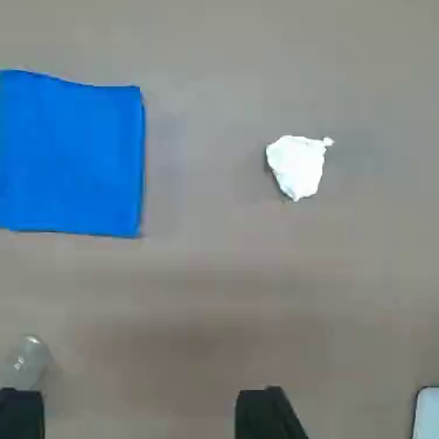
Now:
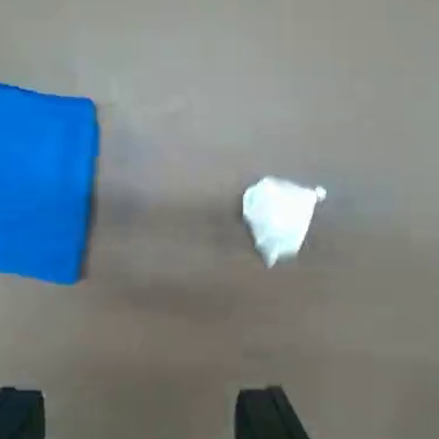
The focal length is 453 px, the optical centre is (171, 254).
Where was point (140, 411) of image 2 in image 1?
[197, 347]
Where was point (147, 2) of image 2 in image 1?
[174, 8]
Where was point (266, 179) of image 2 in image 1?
[284, 137]
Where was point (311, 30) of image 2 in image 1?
[304, 15]
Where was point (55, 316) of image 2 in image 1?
[119, 270]
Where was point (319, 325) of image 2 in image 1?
[340, 255]
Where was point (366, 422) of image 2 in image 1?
[392, 339]
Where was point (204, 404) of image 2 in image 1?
[251, 335]
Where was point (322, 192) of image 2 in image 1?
[330, 141]
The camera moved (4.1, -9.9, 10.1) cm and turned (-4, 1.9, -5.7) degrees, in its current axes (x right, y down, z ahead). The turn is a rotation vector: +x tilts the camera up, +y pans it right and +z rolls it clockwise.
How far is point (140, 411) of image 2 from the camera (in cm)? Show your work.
Match in image 1: (197, 347)
Lens distortion: small
With the camera's turn undone = (197, 347) rotated by (4, -1.9, 5.7) degrees = (174, 316)
Shift in y = 316 - 411 = -95 px
Pixels from centre = 316 - 254 = 62 px
Depth = (focal length * move down - pixels from centre * move ahead) / shift = (453 * (-9.9) - 62 * 10.1) / (-95) = (-4484.7 - 626.2) / (-95) = -5110.9 / (-95) = 53.8 cm
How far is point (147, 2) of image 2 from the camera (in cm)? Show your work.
Match in image 1: (174, 8)
Lens distortion: small
With the camera's turn undone = (174, 8) rotated by (4, -1.9, 5.7) degrees = (186, -34)
Shift in x = 186 - 147 = 39 px
Pixels from centre = 186 - 171 = 15 px
Depth = (focal length * move right - pixels from centre * move ahead) / shift = (453 * 4.1 - 15 * 10.1) / 39 = (1857.3 - 151.5) / 39 = 1705.8 / 39 = 43.7 cm
